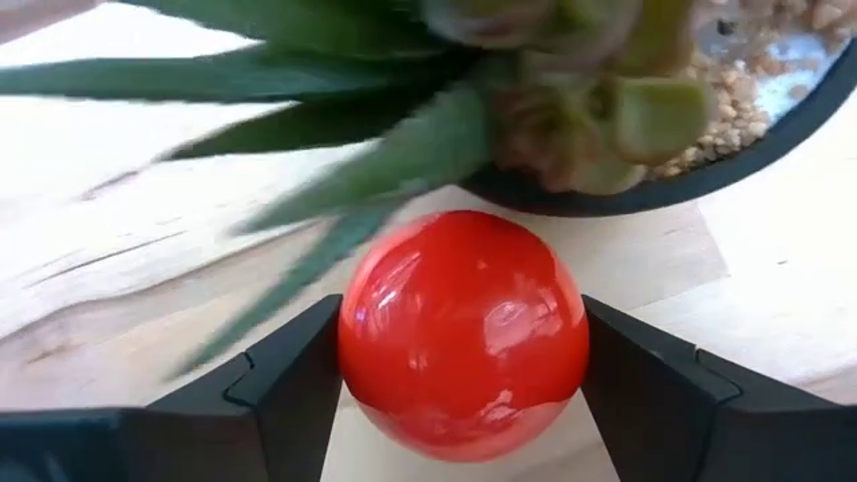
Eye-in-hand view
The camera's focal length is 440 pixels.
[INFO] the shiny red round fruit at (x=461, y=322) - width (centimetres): 5
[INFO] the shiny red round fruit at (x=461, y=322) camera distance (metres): 0.08
